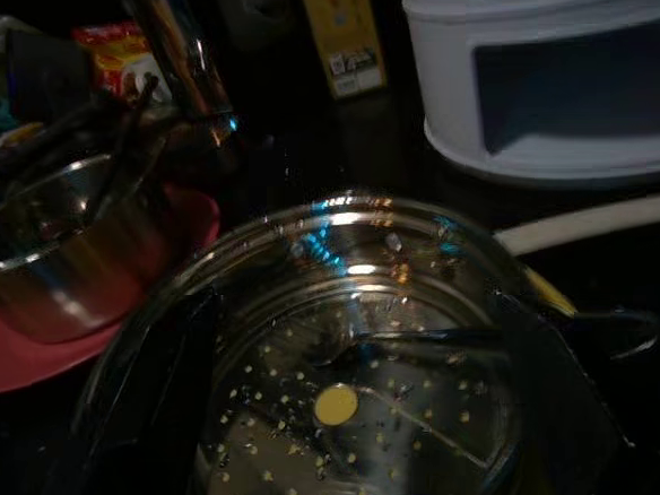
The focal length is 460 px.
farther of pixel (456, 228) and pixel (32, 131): pixel (32, 131)
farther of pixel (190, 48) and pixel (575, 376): pixel (190, 48)
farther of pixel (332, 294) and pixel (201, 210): pixel (201, 210)
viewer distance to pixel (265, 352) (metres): 0.234
